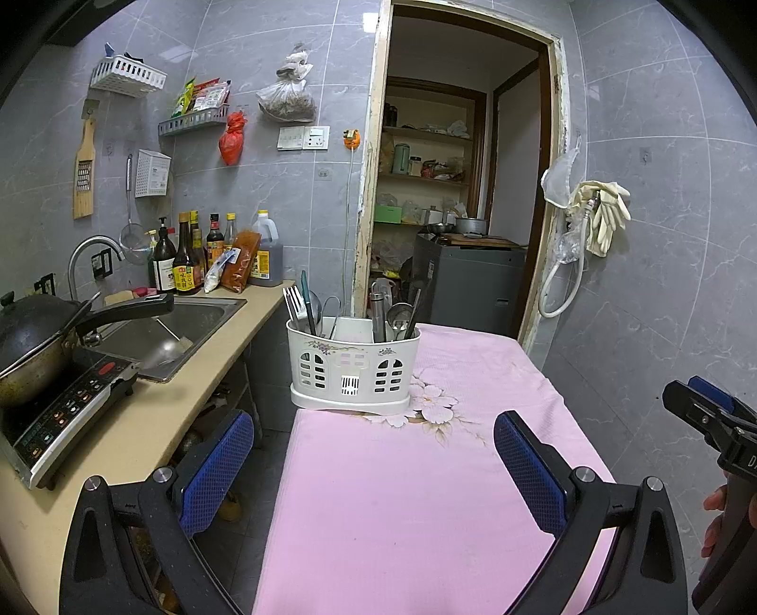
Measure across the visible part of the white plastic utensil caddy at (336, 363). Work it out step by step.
Actual size ≈ 17.2 cm
Edge pixels: (290, 359), (412, 370)
Apparent size = sqrt((412 - 290)^2 + (370 - 359)^2) = 122 px
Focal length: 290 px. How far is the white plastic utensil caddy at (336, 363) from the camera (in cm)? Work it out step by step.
Depth = focal length * actual size / apparent size = 290 * 17.2 / 122 = 40.9 cm
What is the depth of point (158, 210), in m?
0.754
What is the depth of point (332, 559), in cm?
21.6
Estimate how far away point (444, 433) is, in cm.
39.7
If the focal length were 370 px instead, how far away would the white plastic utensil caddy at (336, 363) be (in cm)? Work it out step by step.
Depth = focal length * actual size / apparent size = 370 * 17.2 / 122 = 52.2 cm
